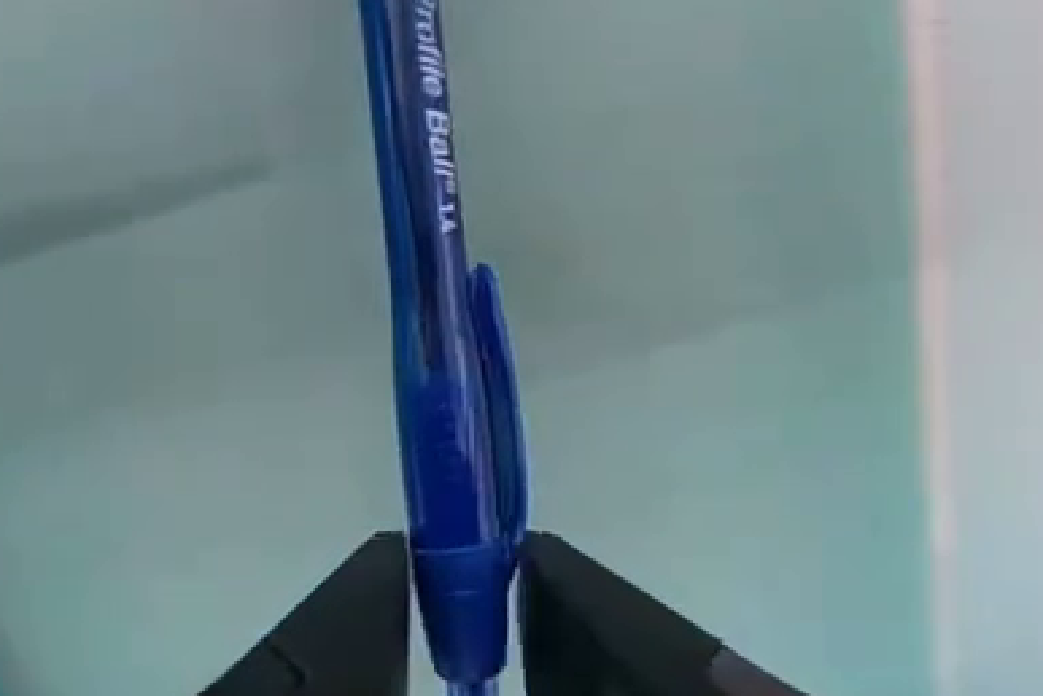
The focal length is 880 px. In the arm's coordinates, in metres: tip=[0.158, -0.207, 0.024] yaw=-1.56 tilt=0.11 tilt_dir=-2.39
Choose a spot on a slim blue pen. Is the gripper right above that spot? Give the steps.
Slim blue pen: pixel (459, 422)
Going straight down, the gripper lands at: (477, 578)
Gap right in the image: about -0.003 m
Gap up in the image: about 0.023 m
Image right, in the arm's axes = (cos(yaw), sin(yaw)) = (cos(-1.56), sin(-1.56)) = (0.011, -1.000)
Image up, in the arm's axes = (-sin(yaw), cos(yaw)) = (1.000, 0.011)
Move = gap right * image right + gap up * image up = -0.003 * (0.011, -1.000) + 0.023 * (1.000, 0.011) = (0.023, 0.003) m
Target = tip + move = (0.158, -0.207) + (0.023, 0.003) = (0.181, -0.204) m
Length of the move = sqrt(0.023^2 + 0.003^2) = 0.023 m
Lined up (within 0.02 m)? 0.023 >= 0.02, so no
